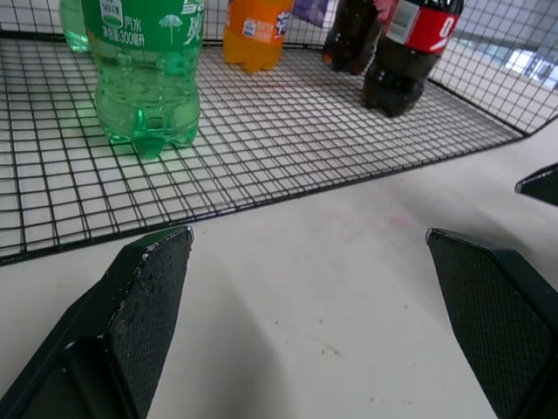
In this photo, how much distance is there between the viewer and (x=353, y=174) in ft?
0.802

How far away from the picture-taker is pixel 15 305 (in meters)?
0.124

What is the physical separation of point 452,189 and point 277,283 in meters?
0.174

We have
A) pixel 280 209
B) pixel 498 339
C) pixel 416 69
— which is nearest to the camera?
pixel 498 339

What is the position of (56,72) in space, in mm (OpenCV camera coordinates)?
(-172, -107, 262)

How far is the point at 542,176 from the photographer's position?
0.187 metres

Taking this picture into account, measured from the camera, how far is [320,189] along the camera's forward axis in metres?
0.221

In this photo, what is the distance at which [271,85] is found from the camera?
33.5 cm

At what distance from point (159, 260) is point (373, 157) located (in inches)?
8.82

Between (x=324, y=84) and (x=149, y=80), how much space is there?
232 millimetres

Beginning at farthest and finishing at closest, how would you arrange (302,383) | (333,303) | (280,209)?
(280,209) → (333,303) → (302,383)

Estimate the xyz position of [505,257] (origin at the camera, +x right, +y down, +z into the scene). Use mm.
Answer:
(48, 10, 73)

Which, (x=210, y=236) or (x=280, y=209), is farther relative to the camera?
(x=280, y=209)

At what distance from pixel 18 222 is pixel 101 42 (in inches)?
3.75

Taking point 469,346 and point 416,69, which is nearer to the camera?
point 469,346

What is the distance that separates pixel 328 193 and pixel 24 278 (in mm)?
163

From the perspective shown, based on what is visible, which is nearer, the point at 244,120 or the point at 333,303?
the point at 333,303

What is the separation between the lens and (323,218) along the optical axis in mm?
201

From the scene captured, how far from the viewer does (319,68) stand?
40.6 cm

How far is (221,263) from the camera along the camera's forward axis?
0.528ft

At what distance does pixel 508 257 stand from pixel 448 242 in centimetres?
1.8

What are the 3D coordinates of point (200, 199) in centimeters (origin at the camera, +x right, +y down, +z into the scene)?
(-4.4, -0.7, 19.4)

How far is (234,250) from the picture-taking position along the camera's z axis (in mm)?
168
